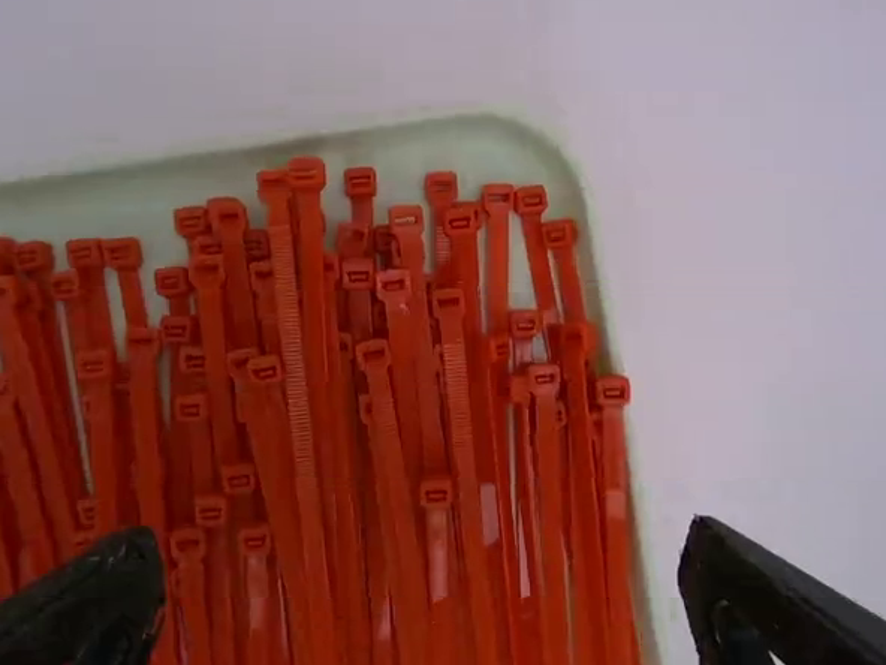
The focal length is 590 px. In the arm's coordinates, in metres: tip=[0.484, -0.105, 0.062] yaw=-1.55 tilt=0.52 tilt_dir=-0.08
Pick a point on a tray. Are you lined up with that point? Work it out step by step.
Tray: pixel (526, 135)
Going straight down, the gripper lands at: (408, 474)
Gap right in the picture ≈ 0.035 m
Gap up in the picture ≈ 0.099 m
Picture right, in the arm's axes = (cos(yaw), sin(yaw)) = (cos(-1.55), sin(-1.55)) = (0.021, -1.000)
Picture up, in the arm's axes = (-sin(yaw), cos(yaw)) = (1.000, 0.021)
Move = gap right × picture right + gap up × picture up = 0.035 × (0.021, -1.000) + 0.099 × (1.000, 0.021) = (0.100, -0.033) m
Goal = tip + move = (0.484, -0.105) + (0.100, -0.033) = (0.584, -0.138) m
Length of the move = √(0.100² + (-0.033)²) = 0.105 m
Lined up (within 0.02 m)? 0.105 ≥ 0.02, so no
